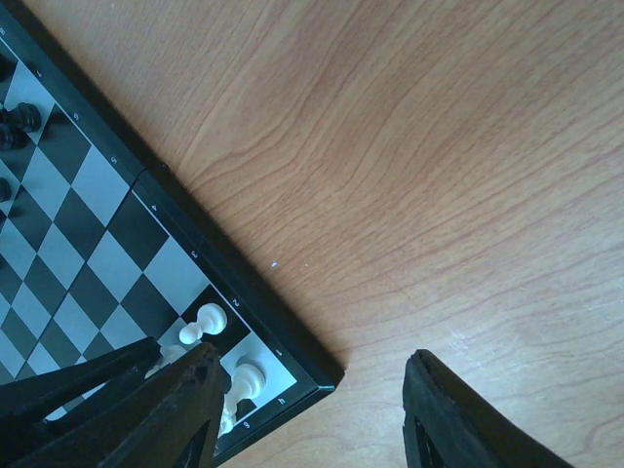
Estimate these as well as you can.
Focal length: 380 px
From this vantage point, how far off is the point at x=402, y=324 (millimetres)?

Around 173 millimetres.

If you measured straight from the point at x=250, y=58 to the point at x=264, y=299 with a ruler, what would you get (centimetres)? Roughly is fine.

It's about 11 centimetres.

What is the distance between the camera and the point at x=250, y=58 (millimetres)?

168 millimetres or so.

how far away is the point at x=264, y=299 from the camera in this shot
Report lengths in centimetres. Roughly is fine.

Roughly 19 centimetres.

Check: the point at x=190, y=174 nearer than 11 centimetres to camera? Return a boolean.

False

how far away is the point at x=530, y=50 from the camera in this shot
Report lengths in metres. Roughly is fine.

The depth is 0.13 metres.

